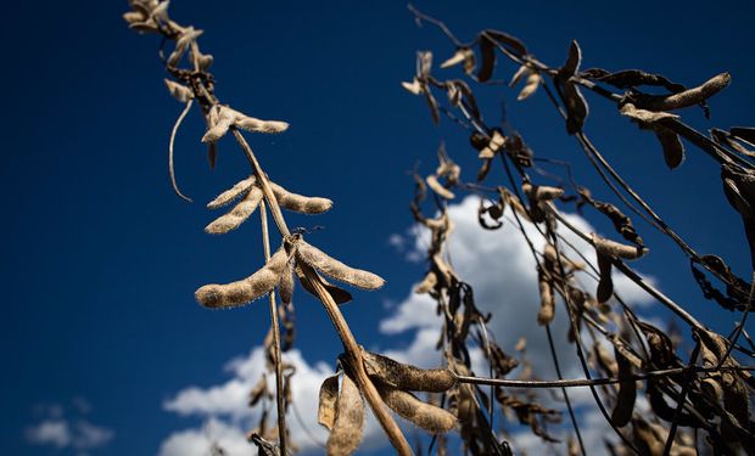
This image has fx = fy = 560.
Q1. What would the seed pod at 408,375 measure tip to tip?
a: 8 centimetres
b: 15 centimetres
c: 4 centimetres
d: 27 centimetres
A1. c: 4 centimetres

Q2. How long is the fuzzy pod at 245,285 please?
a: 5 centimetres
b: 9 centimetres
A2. a: 5 centimetres

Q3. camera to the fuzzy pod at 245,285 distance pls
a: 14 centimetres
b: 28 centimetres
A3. b: 28 centimetres

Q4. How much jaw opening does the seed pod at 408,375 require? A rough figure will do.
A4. 1 centimetre

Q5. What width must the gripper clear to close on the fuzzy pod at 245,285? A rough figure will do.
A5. 1 centimetre

